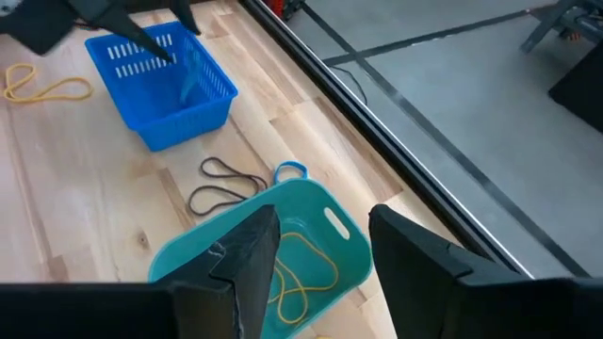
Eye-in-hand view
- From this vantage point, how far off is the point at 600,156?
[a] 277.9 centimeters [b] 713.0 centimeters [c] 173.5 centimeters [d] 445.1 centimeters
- c
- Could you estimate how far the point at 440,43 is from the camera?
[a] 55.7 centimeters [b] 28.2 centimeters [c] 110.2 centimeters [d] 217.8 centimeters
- d
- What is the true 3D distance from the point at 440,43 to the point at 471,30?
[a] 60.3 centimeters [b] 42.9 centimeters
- b
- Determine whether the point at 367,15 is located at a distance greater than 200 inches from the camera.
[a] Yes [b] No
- b
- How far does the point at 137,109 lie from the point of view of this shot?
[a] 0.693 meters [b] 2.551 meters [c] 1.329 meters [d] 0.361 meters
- d
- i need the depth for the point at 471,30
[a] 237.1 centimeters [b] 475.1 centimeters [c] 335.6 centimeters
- a
